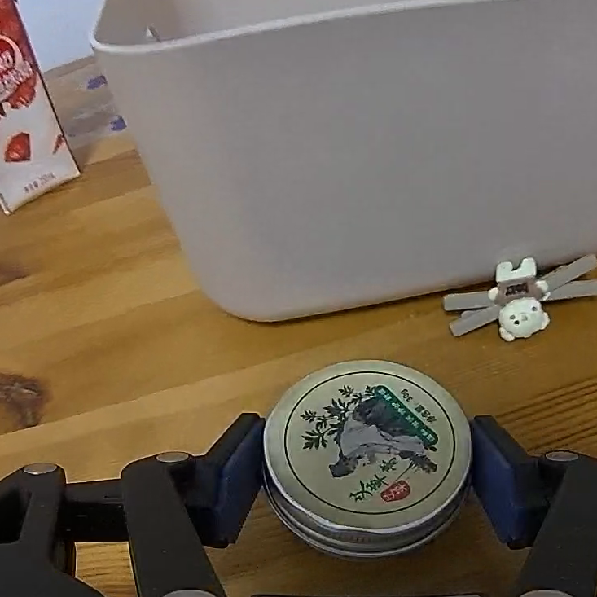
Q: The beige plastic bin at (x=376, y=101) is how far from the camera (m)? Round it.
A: 0.16
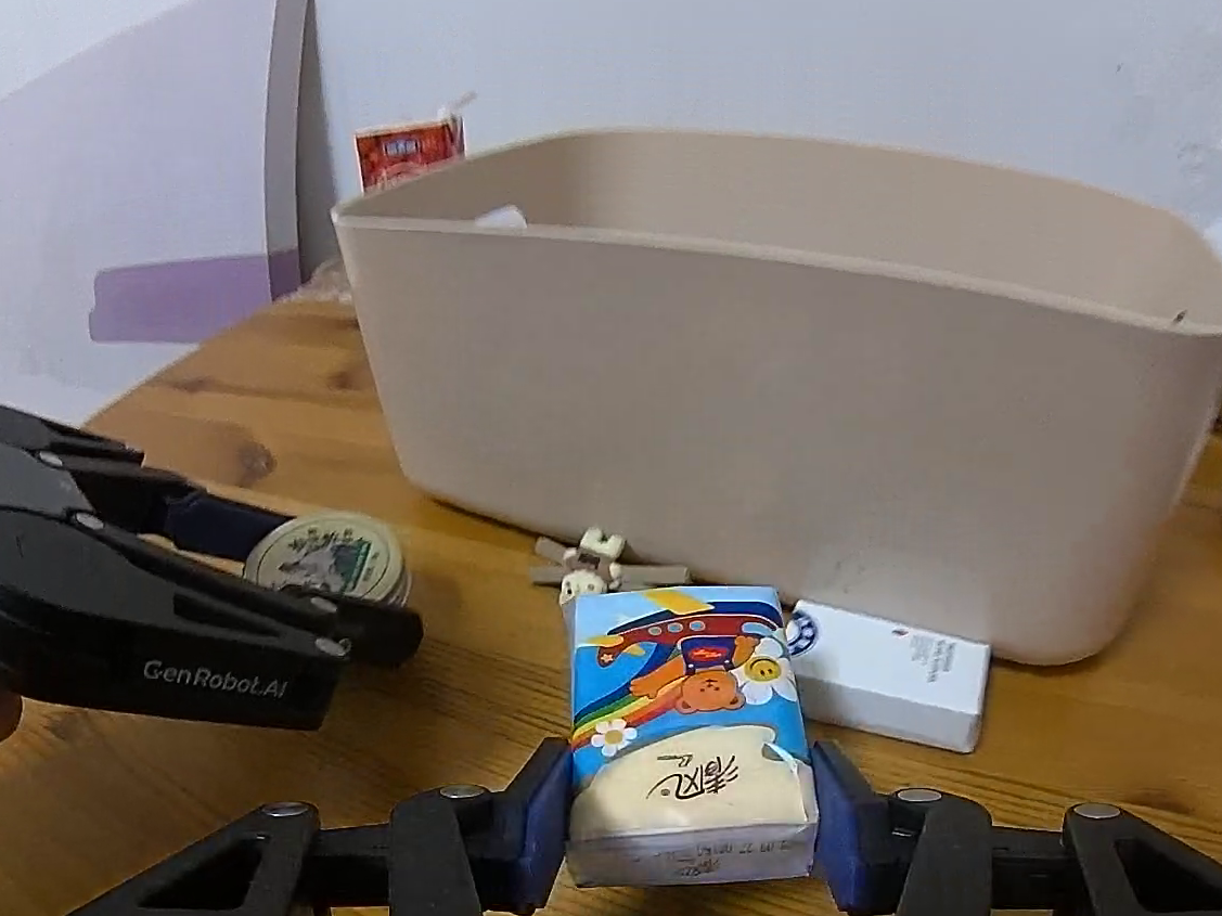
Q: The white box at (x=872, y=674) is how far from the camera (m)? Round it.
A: 0.22
